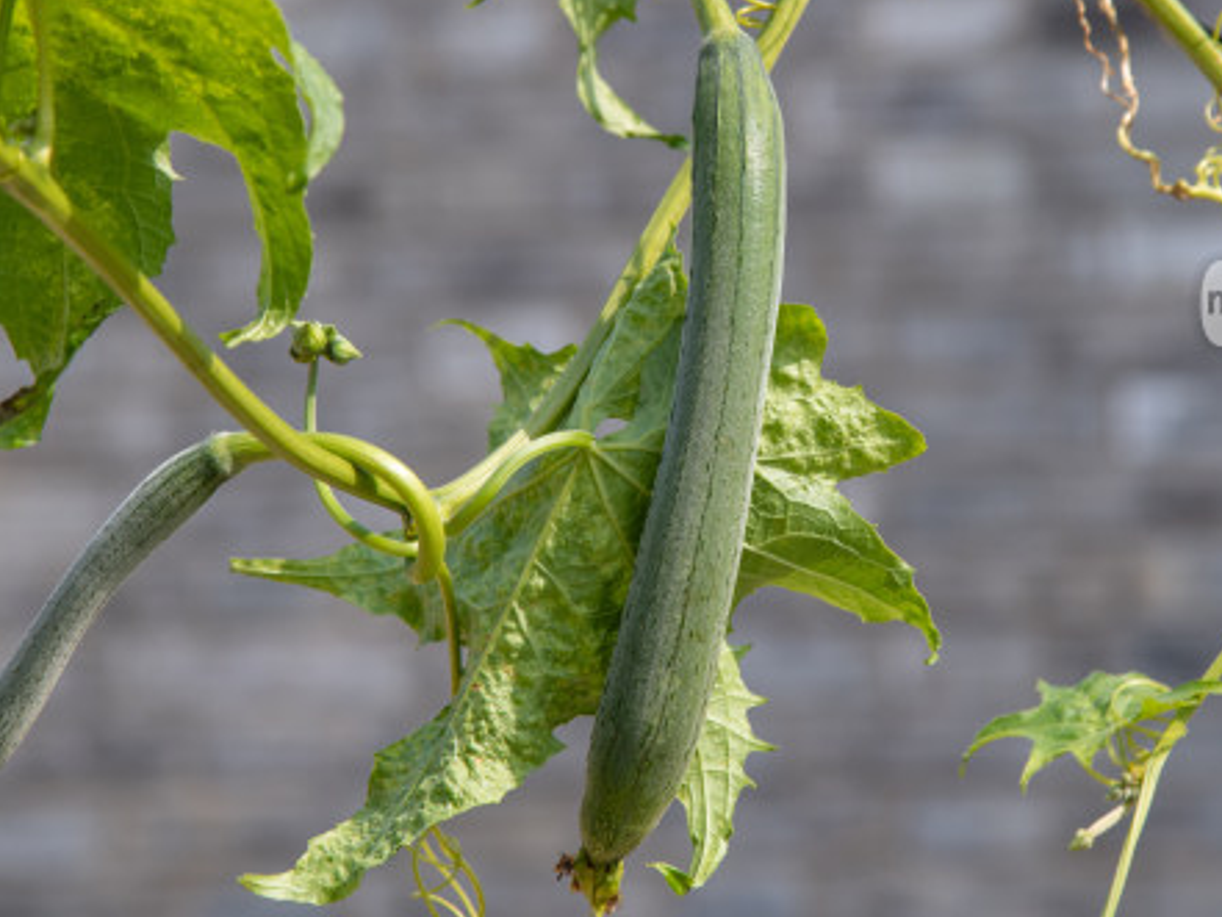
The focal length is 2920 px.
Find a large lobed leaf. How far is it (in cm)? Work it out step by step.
Location: (586, 580)
Opposite edges: (248, 885), (840, 386)
Apparent size = √((840 − 248)² + (885 − 386)²) = 774 px
Physical size ≈ 21.9 cm
Distance = focal length × physical size / apparent size = 2920 × 21.9 / 774 = 82.6 cm
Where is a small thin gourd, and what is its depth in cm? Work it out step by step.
Location: (694, 472)
Opposite edges: (602, 912), (752, 40)
Apparent size = √((752 − 602)² + (912 − 40)²) = 885 px
Physical size ≈ 23.2 cm
Distance = focal length × physical size / apparent size = 2920 × 23.2 / 885 = 76.5 cm
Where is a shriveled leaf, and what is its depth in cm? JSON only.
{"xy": [1093, 718], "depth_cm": 92.4}
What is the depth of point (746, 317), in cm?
76.8
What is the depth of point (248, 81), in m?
0.798
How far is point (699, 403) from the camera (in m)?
0.763
